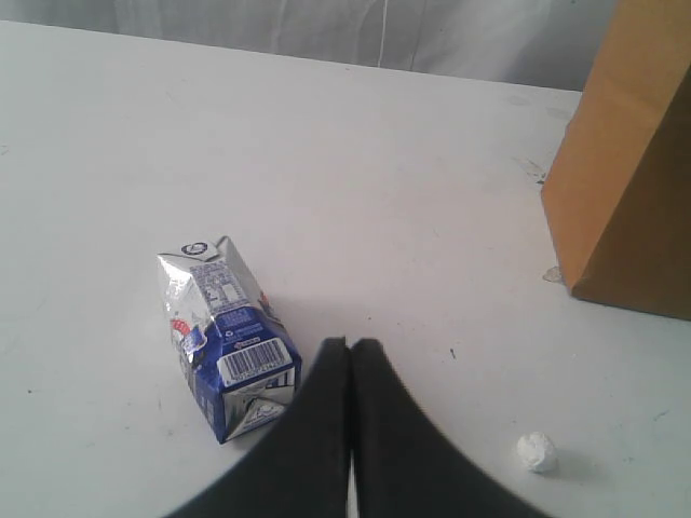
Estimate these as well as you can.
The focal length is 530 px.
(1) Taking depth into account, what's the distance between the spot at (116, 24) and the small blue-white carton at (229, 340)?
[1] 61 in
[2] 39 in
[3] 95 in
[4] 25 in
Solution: 4
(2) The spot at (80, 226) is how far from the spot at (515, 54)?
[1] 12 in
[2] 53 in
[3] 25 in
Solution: 3
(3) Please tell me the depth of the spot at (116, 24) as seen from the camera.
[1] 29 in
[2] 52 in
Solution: 1
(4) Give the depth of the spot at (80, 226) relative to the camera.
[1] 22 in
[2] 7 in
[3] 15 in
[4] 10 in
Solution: 3
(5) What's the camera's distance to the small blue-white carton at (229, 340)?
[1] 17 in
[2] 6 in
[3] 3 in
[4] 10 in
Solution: 4
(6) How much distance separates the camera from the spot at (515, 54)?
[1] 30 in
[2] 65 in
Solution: 1
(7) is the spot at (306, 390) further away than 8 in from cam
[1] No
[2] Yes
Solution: 1
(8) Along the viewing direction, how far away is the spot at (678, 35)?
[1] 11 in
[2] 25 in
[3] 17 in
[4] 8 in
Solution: 1
